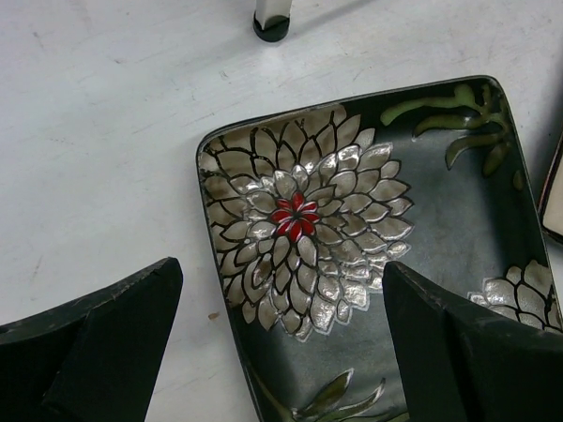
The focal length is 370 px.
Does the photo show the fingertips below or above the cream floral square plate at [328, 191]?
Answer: Below
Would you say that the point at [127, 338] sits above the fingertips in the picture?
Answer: No
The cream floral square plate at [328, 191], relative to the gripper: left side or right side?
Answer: Right
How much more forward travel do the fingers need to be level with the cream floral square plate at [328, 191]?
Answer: 7.6 cm
